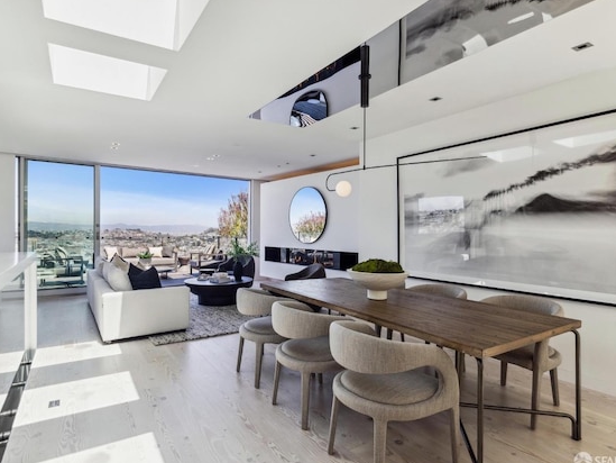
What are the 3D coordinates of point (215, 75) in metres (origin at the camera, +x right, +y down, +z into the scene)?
(-0.83, -1.40, 3.10)

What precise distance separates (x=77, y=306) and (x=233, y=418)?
4.83 meters

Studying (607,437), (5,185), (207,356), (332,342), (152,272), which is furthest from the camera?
(5,185)

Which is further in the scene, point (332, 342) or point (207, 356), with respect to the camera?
point (207, 356)

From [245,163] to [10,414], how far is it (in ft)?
18.9

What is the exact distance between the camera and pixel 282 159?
22.8ft

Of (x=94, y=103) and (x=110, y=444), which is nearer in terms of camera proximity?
(x=110, y=444)

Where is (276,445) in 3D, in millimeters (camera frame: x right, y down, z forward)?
(-201, 1348, 2185)

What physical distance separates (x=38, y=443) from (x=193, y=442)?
97 cm

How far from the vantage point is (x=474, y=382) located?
10.4ft

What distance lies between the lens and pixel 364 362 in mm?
1831

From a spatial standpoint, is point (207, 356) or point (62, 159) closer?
point (207, 356)

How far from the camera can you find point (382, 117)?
4295mm

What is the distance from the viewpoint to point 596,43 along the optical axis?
2.69m

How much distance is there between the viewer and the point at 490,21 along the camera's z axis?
261 cm

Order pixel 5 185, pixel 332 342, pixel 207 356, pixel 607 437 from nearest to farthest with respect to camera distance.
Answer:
pixel 332 342 < pixel 607 437 < pixel 207 356 < pixel 5 185

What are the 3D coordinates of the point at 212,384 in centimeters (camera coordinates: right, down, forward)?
(-83, 133, 298)

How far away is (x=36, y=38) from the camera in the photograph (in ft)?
8.06

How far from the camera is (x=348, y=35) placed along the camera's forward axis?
252 cm

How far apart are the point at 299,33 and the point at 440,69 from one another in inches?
53.3

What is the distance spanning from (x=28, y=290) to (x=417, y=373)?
10.7 feet

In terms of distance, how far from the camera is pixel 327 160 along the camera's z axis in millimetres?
7159

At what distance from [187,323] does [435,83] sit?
3.96 m
